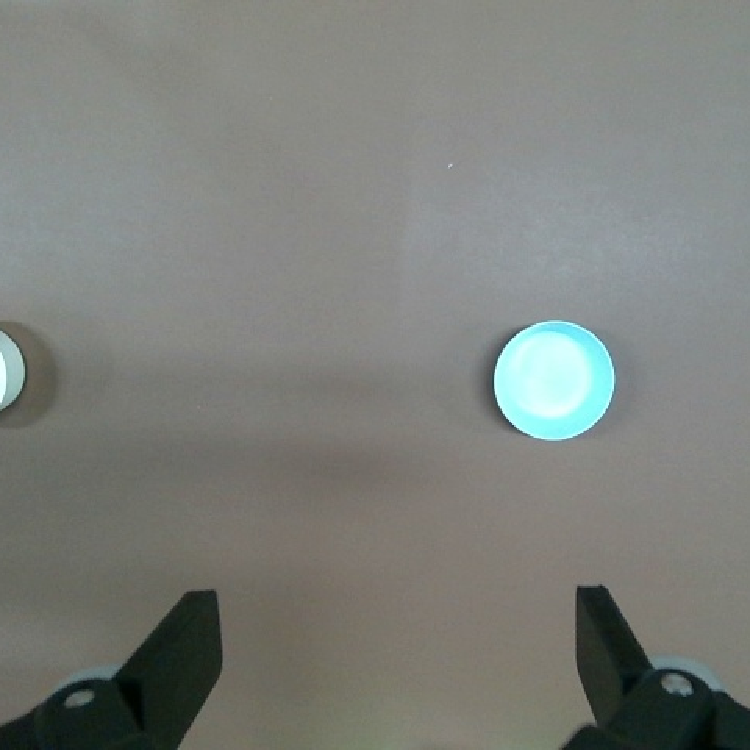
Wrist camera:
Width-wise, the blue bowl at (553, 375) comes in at 12 cm.
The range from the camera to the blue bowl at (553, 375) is 63 cm.
